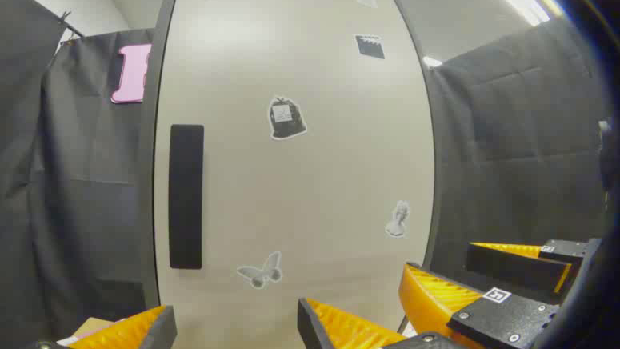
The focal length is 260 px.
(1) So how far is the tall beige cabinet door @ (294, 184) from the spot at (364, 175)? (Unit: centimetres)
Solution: roughly 9.0 centimetres
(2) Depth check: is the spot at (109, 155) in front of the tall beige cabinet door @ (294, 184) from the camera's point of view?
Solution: no
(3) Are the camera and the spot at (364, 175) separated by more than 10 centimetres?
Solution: yes
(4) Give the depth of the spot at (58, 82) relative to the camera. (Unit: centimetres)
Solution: roughly 60.9 centimetres
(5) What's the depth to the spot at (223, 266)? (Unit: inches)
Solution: roughly 9.8 inches
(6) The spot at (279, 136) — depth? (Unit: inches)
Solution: roughly 10.7 inches
